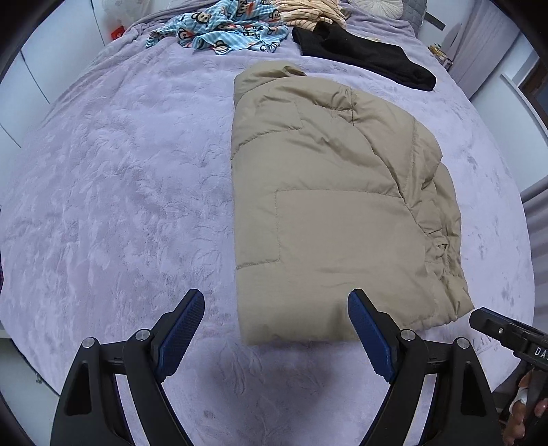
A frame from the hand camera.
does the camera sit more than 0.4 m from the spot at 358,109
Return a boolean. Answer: false
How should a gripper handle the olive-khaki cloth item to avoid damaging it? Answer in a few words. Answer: Pinch an edge gently and lift slowly.
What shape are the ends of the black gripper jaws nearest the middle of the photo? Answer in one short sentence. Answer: They taper to narrow, rounded tips.
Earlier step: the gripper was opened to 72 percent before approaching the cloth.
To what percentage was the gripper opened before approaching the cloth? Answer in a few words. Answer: 72 percent
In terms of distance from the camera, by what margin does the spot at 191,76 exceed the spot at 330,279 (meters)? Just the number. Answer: 0.193
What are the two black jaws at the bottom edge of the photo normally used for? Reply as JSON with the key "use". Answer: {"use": "gripping and picking up objects"}
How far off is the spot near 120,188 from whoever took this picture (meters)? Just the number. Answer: 0.254
